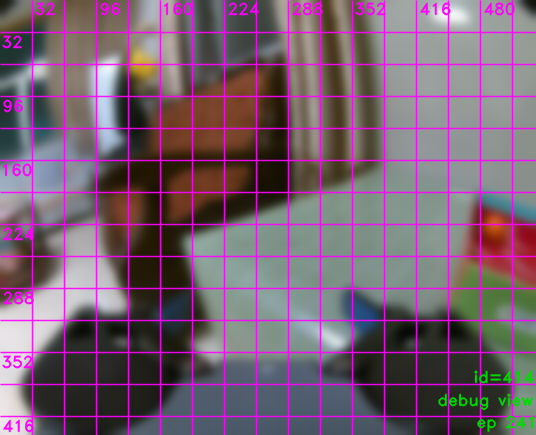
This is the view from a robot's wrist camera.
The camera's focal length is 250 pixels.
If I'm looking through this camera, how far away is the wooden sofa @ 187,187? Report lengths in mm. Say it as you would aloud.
One thousand two hundred millimetres
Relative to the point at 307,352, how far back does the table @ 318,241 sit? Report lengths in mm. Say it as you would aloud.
One hundred nineteen millimetres
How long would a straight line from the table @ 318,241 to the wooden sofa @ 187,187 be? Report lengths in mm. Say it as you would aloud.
One thousand forty millimetres
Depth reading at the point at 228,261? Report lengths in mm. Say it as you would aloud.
Two hundred sixty-eight millimetres
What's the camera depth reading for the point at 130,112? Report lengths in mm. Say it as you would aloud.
One thousand seven hundred twelve millimetres
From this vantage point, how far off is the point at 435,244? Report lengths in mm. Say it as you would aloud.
Two hundred sixty-two millimetres
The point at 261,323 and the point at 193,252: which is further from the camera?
The point at 193,252
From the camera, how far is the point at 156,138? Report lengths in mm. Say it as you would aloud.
One thousand six hundred thirty-eight millimetres
